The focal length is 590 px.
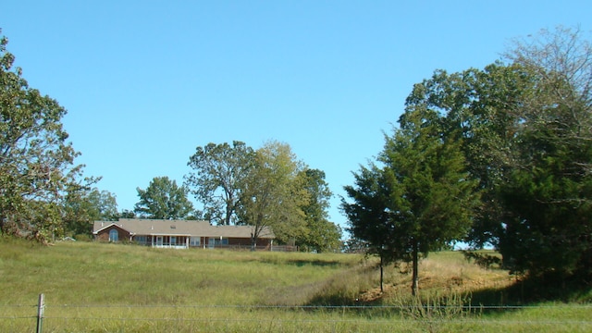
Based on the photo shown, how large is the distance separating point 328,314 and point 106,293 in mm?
17653

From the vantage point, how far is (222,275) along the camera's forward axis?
38.6m

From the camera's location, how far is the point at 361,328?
1039 centimetres

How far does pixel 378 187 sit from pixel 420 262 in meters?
5.53

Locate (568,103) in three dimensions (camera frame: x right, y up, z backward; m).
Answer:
(7.94, 1.85, -17.06)

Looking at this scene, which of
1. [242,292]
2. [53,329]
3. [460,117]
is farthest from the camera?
[460,117]

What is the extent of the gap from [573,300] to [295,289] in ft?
57.8

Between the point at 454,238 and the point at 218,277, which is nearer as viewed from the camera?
the point at 454,238

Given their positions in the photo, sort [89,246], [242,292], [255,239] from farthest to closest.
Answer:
[255,239], [89,246], [242,292]

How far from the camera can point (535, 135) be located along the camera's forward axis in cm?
1830

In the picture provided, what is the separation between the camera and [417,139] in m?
24.3

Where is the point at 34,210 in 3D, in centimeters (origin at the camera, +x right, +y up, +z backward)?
(-682, -115, -1527)

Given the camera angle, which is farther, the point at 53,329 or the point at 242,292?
the point at 242,292

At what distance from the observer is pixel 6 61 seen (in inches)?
631

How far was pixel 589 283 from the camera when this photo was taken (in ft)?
58.5

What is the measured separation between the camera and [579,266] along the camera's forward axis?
1814 cm

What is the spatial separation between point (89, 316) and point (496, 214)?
47.2ft

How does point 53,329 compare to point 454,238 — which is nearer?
point 53,329

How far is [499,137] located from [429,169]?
10528 mm

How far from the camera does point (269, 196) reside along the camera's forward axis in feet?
241

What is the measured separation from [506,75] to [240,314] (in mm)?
25982

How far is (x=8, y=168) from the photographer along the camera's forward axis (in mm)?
15141

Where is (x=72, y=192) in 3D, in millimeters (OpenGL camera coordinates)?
(-6433, -759, -16859)
